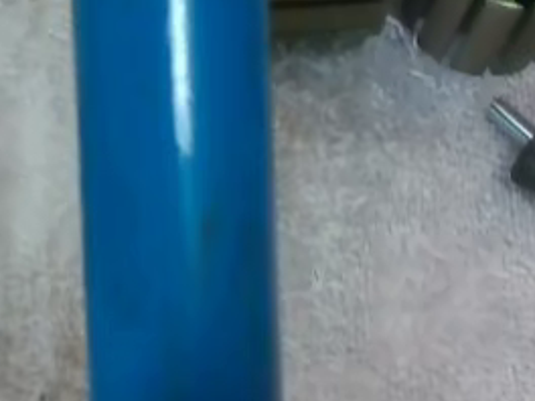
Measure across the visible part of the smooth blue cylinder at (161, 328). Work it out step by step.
Real span ≈ 1.4 cm
Edge pixels: (89, 332), (277, 324)
Apparent span = √((277 - 89)² + (332 - 324)²) = 188 px
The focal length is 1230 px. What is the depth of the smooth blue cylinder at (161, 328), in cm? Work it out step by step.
Distance = focal length · real span / apparent span = 1230 · 1.4 / 188 = 9.2 cm
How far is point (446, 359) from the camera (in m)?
0.280
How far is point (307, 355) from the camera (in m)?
0.281
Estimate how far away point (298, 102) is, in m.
0.295
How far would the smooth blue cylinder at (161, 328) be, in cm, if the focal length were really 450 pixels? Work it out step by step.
Distance = focal length · real span / apparent span = 450 · 1.4 / 188 = 3.4 cm
